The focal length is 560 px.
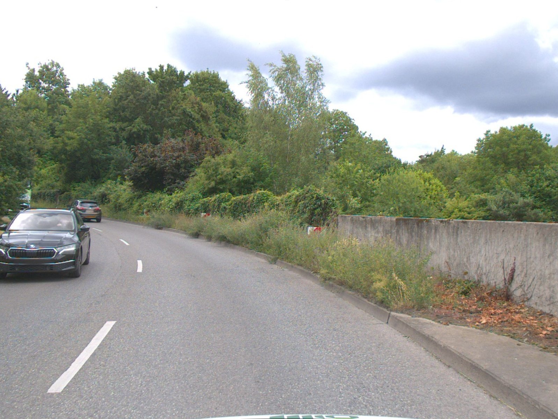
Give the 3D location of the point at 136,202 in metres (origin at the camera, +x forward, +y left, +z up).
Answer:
(42.44, 10.73, 0.50)

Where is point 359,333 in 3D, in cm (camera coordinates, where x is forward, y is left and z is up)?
(697, -100, -146)

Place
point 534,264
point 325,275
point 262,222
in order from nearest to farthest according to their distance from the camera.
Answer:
point 534,264
point 325,275
point 262,222

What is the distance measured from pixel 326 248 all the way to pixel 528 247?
5.54 m

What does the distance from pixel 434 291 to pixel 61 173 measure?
52.0 metres

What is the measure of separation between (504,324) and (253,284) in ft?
19.4

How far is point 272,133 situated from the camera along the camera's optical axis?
38358 millimetres

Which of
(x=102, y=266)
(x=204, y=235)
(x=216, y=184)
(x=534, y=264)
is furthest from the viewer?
(x=216, y=184)

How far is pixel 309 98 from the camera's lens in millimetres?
36841

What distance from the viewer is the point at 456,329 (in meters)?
6.41

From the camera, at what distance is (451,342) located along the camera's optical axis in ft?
19.2

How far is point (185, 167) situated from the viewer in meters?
39.0

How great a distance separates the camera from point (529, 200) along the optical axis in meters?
37.0

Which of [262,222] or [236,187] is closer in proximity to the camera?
[262,222]

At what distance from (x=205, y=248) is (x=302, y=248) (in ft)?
31.4

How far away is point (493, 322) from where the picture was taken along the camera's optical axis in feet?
21.9

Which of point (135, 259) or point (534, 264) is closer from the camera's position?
point (534, 264)

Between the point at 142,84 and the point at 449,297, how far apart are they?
53422mm

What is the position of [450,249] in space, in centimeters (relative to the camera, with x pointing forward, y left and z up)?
(972, -297, -66)

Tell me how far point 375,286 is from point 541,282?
246cm

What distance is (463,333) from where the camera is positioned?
20.6 ft

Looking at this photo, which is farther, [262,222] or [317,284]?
[262,222]

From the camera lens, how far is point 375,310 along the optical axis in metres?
8.37
